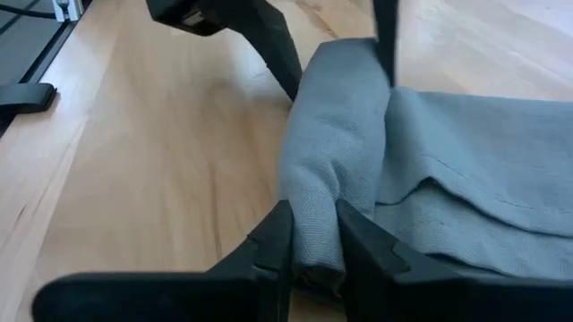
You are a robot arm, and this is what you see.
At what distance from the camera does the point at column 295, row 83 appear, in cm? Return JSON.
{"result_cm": 16.4}
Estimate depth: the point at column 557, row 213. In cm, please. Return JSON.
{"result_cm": 12.6}
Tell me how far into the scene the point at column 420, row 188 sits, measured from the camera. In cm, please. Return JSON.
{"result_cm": 13.2}
